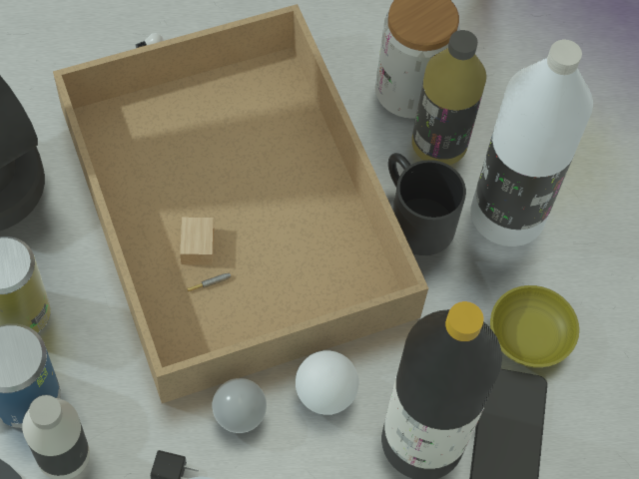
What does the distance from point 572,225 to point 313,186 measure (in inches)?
11.97

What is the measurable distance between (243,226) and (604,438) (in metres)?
0.462

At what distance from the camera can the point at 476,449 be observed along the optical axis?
1.338 meters

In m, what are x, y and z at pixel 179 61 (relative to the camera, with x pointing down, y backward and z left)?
(-0.213, -1.518, 0.167)

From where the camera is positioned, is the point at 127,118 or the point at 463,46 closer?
the point at 463,46

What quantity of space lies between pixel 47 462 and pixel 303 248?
377 mm

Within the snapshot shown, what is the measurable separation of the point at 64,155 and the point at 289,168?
26.5cm

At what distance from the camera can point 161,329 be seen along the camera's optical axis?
4.565 feet

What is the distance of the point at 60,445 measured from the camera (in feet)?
4.035

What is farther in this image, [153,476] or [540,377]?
[540,377]

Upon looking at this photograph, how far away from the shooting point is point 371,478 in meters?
1.326

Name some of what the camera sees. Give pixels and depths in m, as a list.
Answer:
- mug (426, 199): 1.483 m
- jar (411, 50): 1.424 m
- bottle (440, 391): 1.120 m
- can (13, 371): 1.247 m

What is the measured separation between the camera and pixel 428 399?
1138 mm

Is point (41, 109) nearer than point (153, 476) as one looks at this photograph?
No

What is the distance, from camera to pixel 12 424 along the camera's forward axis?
1323mm

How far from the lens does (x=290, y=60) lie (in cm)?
156.9

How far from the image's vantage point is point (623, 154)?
1530 millimetres

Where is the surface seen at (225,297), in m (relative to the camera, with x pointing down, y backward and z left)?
(0.065, -1.413, 0.105)
